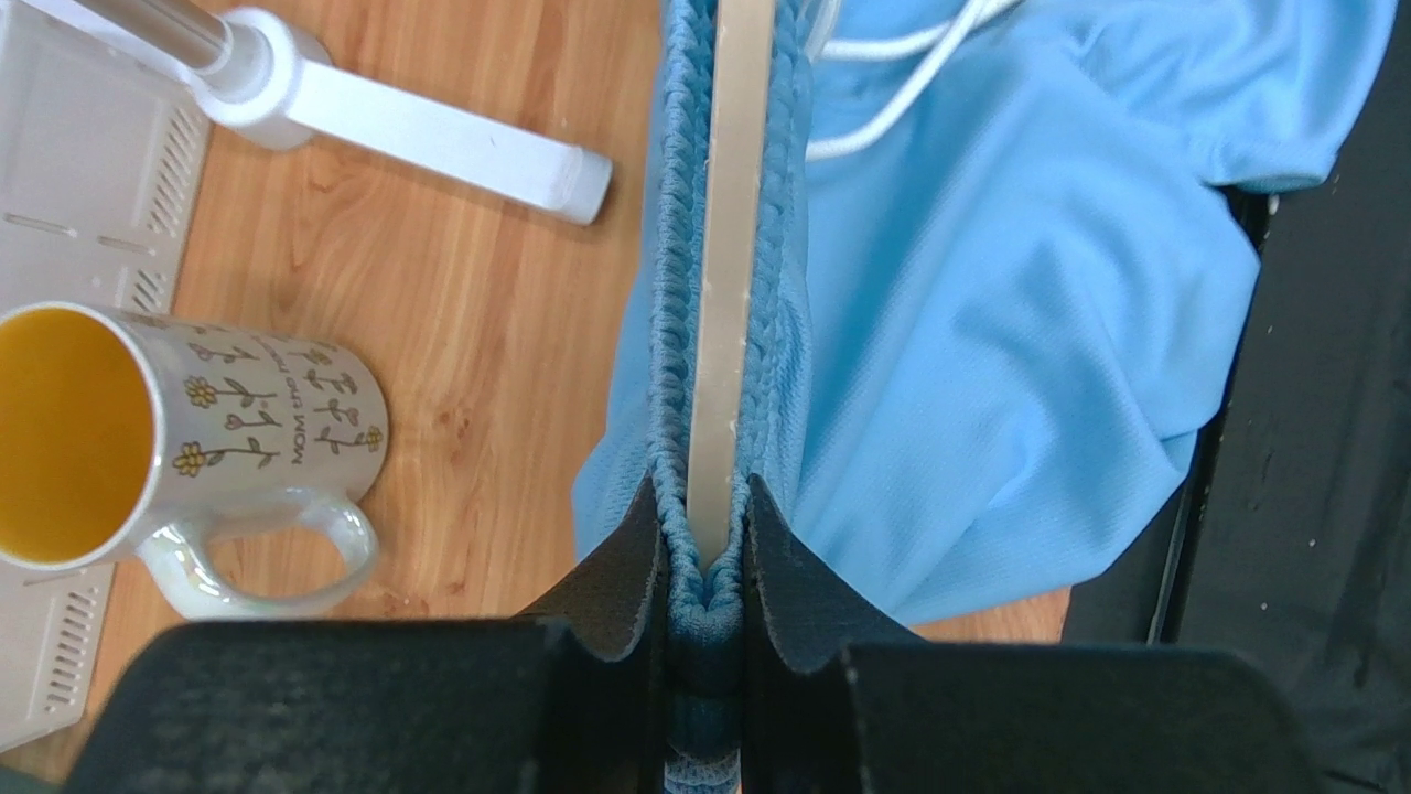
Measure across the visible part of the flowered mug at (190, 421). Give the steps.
True size: about 9.4 cm
Edge pixels: (167, 598), (204, 324)
Size in pixels = sqrt((204 - 167)^2 + (598 - 324)^2) = 276 px
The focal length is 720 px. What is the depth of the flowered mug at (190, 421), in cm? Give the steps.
Distance from the camera = focal length * true size / size in pixels = 720 * 9.4 / 276 = 24.5 cm
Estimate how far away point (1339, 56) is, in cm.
25.1
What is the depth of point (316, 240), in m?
0.345
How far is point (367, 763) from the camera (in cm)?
3.0
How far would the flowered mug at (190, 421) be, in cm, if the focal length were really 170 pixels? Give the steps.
Distance from the camera = focal length * true size / size in pixels = 170 * 9.4 / 276 = 5.8 cm
